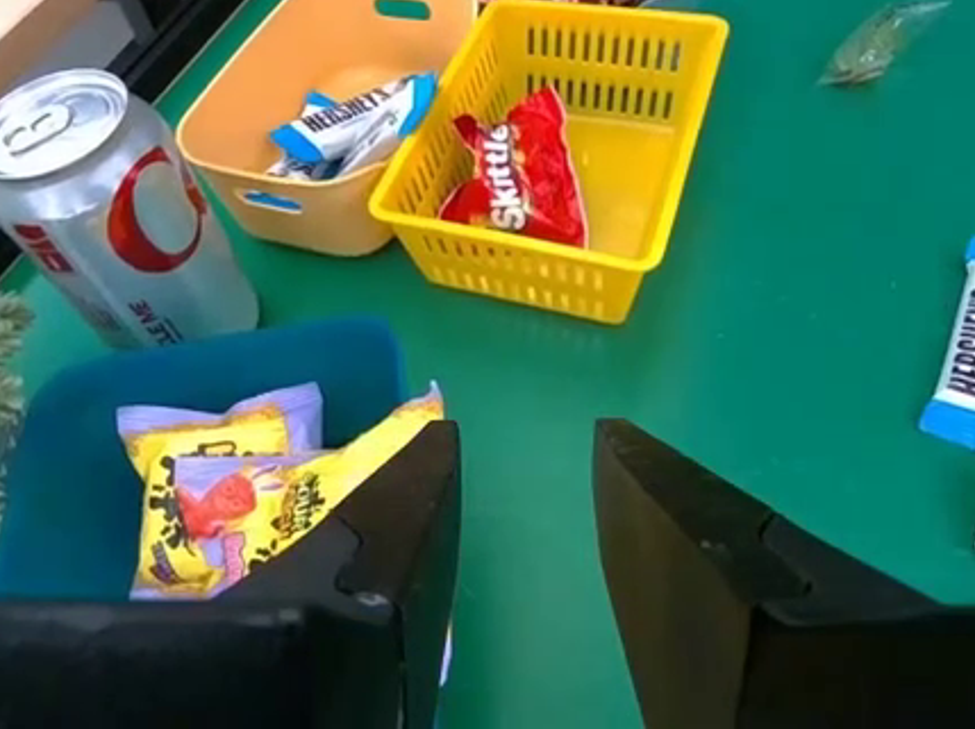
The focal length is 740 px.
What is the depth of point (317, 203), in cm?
30.6
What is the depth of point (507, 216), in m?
0.322
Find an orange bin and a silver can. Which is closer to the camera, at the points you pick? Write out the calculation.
Orange bin: pixel (323, 60), depth ≈ 41.2 cm
Silver can: pixel (107, 207), depth ≈ 23.6 cm
Compare the depths: 23.6 < 41.2
Answer: silver can
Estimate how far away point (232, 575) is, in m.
0.234
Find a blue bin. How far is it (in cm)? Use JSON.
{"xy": [62, 489], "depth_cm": 24.3}
